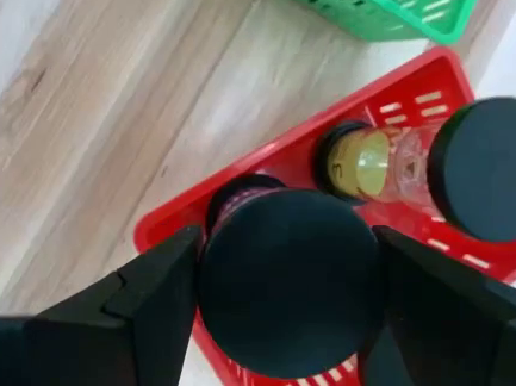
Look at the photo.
Prompt: Horizontal and vertical move so the jaws point at the yellow label @ x=370, y=161?
Response: right 1.6 in and up 0.1 in

Prompt: How far apart are the jaw tips and the round black cap @ x=286, y=267?
Response: 0.8 in

Prompt: Distance the end effector must still advance to come level with the yellow label @ x=370, y=161?
Response: 2.3 in

